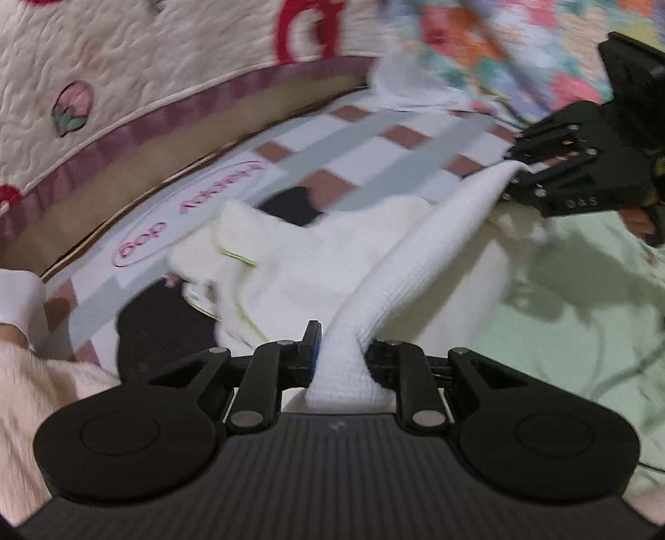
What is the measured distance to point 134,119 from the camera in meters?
0.345

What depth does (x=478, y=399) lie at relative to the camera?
0.212 ft

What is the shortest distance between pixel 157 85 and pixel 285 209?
273 mm

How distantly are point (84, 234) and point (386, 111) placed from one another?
60.9cm

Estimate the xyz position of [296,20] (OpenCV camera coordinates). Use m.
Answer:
(-0.063, -0.398, 0.400)

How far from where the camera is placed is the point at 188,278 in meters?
0.304

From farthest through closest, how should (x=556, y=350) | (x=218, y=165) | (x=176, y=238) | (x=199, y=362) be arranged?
(x=218, y=165), (x=176, y=238), (x=556, y=350), (x=199, y=362)

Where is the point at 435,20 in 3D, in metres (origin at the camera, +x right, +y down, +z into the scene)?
(0.229, -0.544, 0.523)

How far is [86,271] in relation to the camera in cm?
34.6

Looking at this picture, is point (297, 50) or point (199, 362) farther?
point (297, 50)

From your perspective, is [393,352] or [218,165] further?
[218,165]

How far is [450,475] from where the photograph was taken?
0.044 meters

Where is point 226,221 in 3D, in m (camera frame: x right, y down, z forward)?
(-0.118, -0.042, 0.323)

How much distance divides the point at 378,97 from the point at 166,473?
2.287 feet

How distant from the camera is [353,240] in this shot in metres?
0.333

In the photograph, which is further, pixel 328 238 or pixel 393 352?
pixel 328 238

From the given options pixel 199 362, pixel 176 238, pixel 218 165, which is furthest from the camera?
pixel 218 165

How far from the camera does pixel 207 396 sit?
7.0 cm

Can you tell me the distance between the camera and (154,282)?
13.14 inches

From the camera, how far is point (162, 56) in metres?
0.317

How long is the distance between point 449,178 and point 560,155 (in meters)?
0.265

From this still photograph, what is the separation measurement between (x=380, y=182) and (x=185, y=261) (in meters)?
0.283

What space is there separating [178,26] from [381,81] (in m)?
0.458
